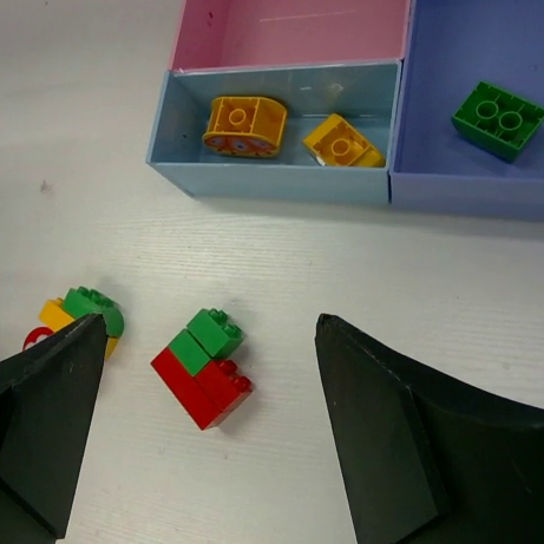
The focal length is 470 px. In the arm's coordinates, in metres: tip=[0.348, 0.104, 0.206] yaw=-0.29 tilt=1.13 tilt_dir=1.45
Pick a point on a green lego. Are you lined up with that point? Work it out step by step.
Green lego: pixel (493, 119)
Where the gripper would land if lowered straight down: (313, 352)
Error right in the picture ≈ 0.131 m
Error up in the picture ≈ 0.148 m
Picture right, in the arm's axes = (cos(yaw), sin(yaw)) = (cos(-0.29), sin(-0.29)) = (0.958, -0.286)
Picture up, in the arm's axes = (-sin(yaw), cos(yaw)) = (0.286, 0.958)
Move = error right * picture right + error up * picture up = 0.131 * (0.958, -0.286) + 0.148 * (0.286, 0.958) = (0.168, 0.104) m
Goal = tip + move = (0.348, 0.104) + (0.168, 0.104) = (0.516, 0.208) m
Length of the move = sqrt(0.168^2 + 0.104^2) = 0.198 m
Lined up (within 0.02 m)? 0.198 >= 0.02, so no
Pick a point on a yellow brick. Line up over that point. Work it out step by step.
Yellow brick: pixel (53, 316)
Where the gripper would land if lowered straight down: (313, 352)
Error right in the picture ≈ -0.208 m
Error up in the picture ≈ 0.033 m
Picture right, in the arm's axes = (cos(yaw), sin(yaw)) = (cos(-0.29), sin(-0.29)) = (0.958, -0.286)
Picture up, in the arm's axes = (-sin(yaw), cos(yaw)) = (0.286, 0.958)
Move = error right * picture right + error up * picture up = -0.208 * (0.958, -0.286) + 0.033 * (0.286, 0.958) = (-0.190, 0.091) m
Goal = tip + move = (0.348, 0.104) + (-0.190, 0.091) = (0.158, 0.195) m
Length of the move = sqrt((-0.190)^2 + 0.091^2) = 0.211 m
Lined up before the move (within 0.02 m)? 0.211 >= 0.02, so no
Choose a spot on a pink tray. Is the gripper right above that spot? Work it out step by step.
Pink tray: pixel (240, 21)
Where the gripper would land if lowered straight down: (313, 352)
Error right in the picture ≈ -0.047 m
Error up in the picture ≈ 0.295 m
Picture right, in the arm's axes = (cos(yaw), sin(yaw)) = (cos(-0.29), sin(-0.29)) = (0.958, -0.286)
Picture up, in the arm's axes = (-sin(yaw), cos(yaw)) = (0.286, 0.958)
Move = error right * picture right + error up * picture up = -0.047 * (0.958, -0.286) + 0.295 * (0.286, 0.958) = (0.039, 0.296) m
Goal = tip + move = (0.348, 0.104) + (0.039, 0.296) = (0.387, 0.400) m
Length of the move = sqrt(0.039^2 + 0.296^2) = 0.299 m
Lined up (within 0.02 m)? 0.299 >= 0.02, so no
